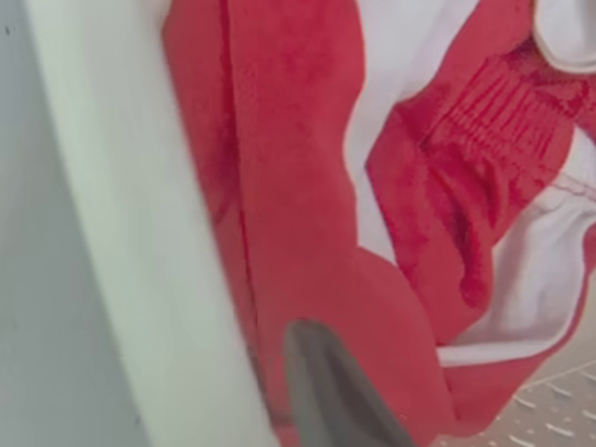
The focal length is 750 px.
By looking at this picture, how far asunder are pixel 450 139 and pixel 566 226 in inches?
1.54

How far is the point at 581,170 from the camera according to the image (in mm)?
218

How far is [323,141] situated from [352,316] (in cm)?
4.5

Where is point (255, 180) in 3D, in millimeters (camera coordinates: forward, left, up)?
(189, 11, 11)

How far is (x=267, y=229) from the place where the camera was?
19.0cm

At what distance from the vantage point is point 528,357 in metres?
0.215

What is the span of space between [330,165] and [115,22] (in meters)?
0.095

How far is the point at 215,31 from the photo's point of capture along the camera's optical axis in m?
0.204

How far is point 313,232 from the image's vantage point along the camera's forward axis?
0.620 feet

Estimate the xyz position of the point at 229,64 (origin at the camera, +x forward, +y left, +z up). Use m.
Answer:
(0.201, 0.018, 0.041)

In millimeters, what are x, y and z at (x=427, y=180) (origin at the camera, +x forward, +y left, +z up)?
(217, -35, 11)

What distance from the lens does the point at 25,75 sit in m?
0.230

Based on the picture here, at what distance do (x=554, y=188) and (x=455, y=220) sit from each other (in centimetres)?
2.6

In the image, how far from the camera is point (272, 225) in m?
0.189

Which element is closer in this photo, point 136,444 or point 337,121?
point 337,121

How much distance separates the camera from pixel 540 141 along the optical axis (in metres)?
0.213

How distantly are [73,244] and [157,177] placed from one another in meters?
0.149

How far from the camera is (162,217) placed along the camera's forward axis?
96mm
